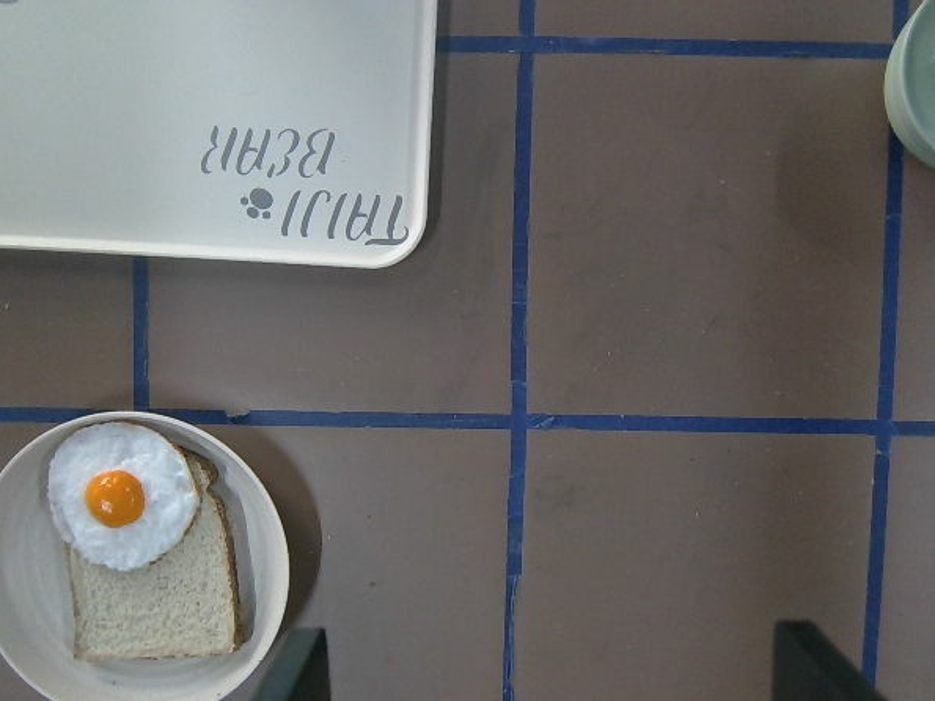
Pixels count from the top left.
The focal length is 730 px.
Report the horizontal and vertical correction that brings the gripper in line with the tray at pixel (211, 129). Reply in plain English.
Answer: Slide 18.9 centimeters left and 17.9 centimeters up.
